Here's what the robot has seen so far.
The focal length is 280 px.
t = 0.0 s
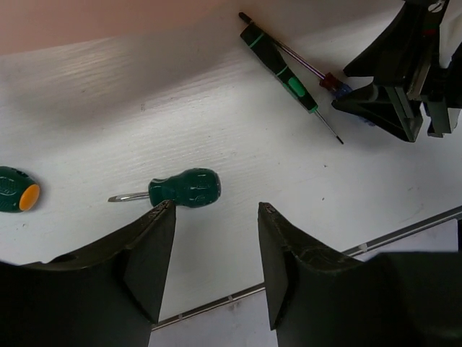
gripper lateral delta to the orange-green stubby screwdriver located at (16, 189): left by 0.151 m
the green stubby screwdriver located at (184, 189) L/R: left
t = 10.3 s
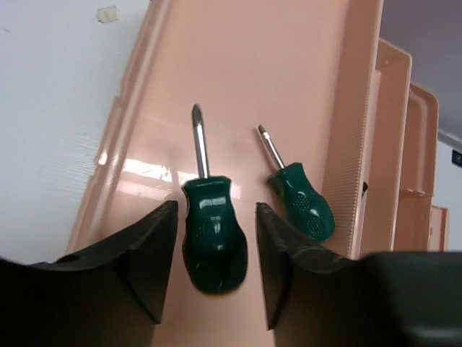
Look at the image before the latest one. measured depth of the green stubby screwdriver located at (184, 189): 0.239 m
